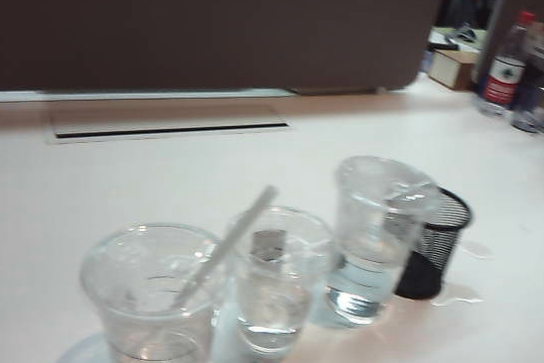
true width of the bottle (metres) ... 0.068
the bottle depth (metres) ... 1.077
